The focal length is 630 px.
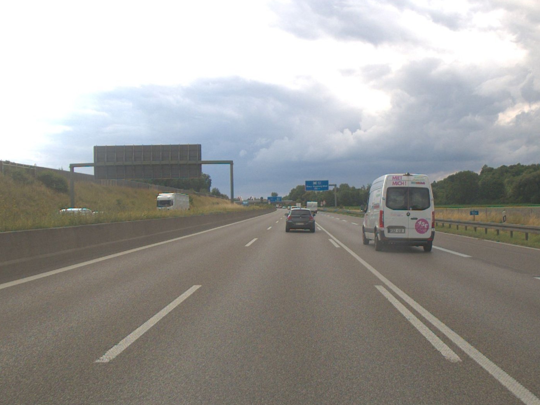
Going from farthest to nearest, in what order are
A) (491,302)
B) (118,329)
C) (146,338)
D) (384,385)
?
(491,302) > (118,329) > (146,338) > (384,385)

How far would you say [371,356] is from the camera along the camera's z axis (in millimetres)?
6434

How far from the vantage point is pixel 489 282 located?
1278cm

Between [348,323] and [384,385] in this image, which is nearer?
[384,385]

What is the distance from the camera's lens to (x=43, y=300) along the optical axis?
10442 millimetres

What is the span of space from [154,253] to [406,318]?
1313cm

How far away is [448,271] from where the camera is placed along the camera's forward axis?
14959 mm

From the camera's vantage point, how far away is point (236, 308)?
9.44 m

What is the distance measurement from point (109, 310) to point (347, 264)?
27.4ft

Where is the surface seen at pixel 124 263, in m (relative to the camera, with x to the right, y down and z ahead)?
(-3.84, 1.54, 16.91)

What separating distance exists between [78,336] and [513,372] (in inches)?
194

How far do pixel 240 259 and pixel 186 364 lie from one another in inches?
472

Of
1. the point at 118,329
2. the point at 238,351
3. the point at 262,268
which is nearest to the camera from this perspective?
the point at 238,351

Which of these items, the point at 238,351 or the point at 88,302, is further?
the point at 88,302

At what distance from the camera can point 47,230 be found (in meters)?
16.3

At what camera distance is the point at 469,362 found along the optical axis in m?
6.15

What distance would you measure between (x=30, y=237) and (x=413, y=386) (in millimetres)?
12091

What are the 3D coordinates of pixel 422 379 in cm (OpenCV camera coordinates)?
(137, 151, 556)

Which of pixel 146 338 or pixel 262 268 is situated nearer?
pixel 146 338

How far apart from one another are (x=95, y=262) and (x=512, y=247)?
1513 cm

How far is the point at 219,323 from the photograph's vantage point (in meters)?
8.29

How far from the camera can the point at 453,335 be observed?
738 centimetres

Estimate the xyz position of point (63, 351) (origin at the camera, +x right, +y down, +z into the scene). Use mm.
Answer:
(-2179, 1499, 6786)
